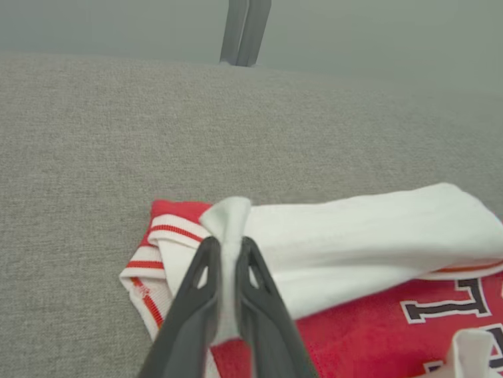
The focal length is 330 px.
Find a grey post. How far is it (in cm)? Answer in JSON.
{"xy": [244, 29], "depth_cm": 60.4}
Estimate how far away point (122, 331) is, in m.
0.15
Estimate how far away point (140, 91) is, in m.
0.27
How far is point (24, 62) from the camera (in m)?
0.27
